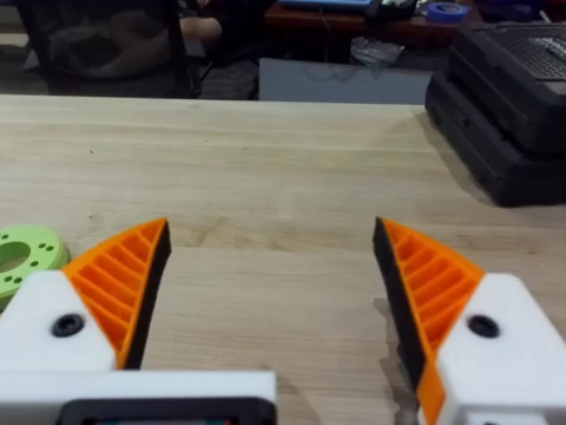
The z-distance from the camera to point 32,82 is 289.3 centimetres.
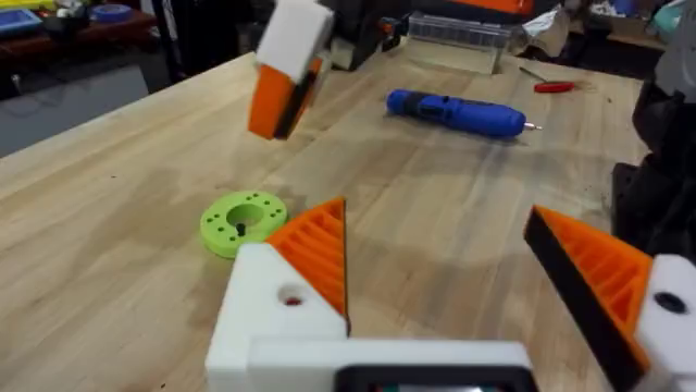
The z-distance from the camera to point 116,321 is 32.5 centimetres.
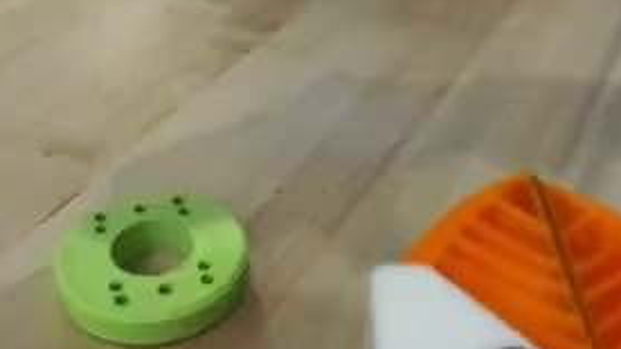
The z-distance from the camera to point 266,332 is 37.0 centimetres.
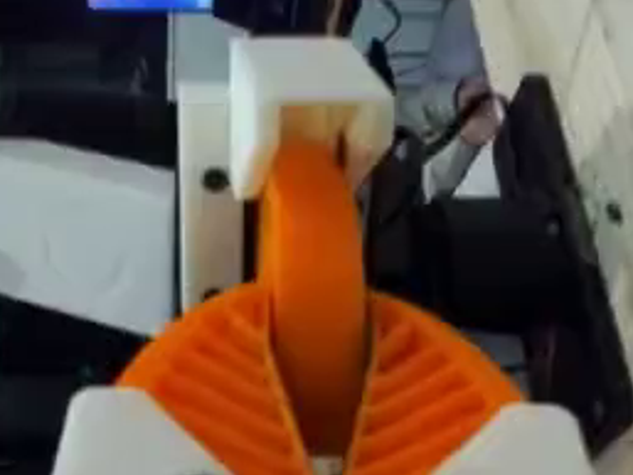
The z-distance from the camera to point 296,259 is 17.7 centimetres.
